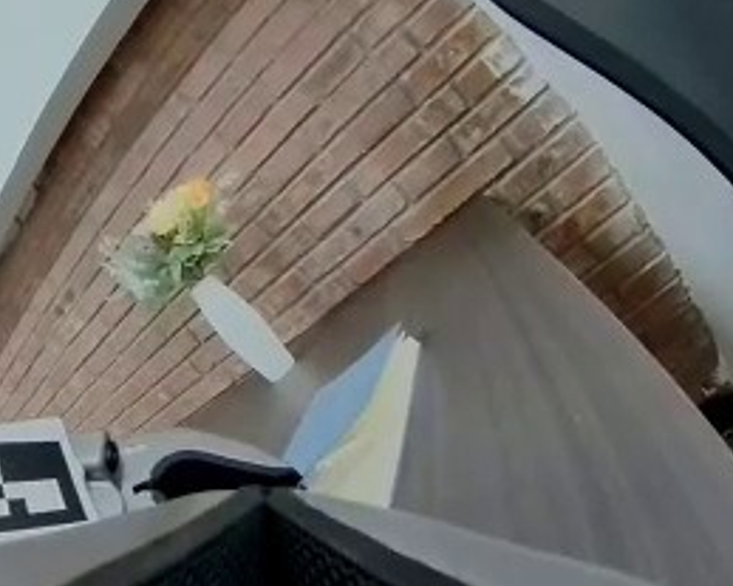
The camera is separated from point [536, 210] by 723 millimetres.
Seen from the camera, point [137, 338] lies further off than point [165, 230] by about 310 millimetres.
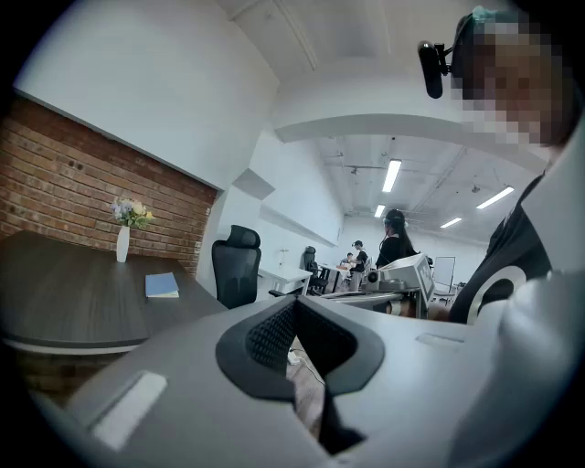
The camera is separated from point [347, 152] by 2565 millimetres.
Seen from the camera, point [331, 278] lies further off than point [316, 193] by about 1026 millimetres.
